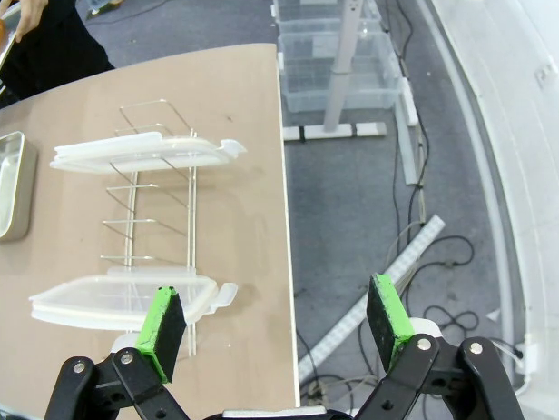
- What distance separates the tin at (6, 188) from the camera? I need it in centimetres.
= 46.3
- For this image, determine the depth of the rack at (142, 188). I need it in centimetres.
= 45.8
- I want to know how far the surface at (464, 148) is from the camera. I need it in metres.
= 1.476
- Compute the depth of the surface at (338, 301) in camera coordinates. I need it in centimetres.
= 128.7
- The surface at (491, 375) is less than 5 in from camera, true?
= yes
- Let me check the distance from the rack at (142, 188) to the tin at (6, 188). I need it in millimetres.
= 304
